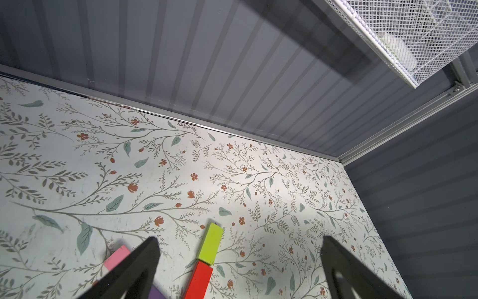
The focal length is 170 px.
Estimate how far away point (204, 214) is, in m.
0.342
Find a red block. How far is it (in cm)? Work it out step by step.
Location: (200, 271)
Edge pixels: (190, 279), (208, 285)
Size in pixels = sqrt((208 - 190)^2 + (285 - 279)^2) = 19 px
Physical size: about 3.0 cm
Depth = focal length * physical size / size in pixels = 170 * 3.0 / 19 = 26.8 cm
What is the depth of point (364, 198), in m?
0.745
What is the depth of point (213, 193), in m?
0.376
